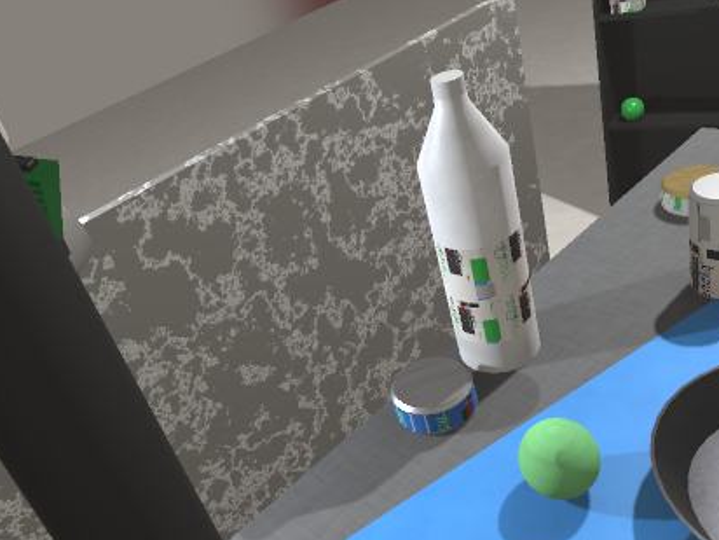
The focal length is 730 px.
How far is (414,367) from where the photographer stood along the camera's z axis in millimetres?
760

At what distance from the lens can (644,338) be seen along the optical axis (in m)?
0.762

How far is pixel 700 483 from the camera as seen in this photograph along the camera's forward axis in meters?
0.594

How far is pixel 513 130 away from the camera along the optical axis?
1348 millimetres

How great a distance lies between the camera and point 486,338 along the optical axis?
752 mm

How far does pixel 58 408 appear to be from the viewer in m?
0.281

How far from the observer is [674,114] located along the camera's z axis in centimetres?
190.4

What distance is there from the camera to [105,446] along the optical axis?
0.294 m

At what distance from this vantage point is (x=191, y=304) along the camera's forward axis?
97.1 cm
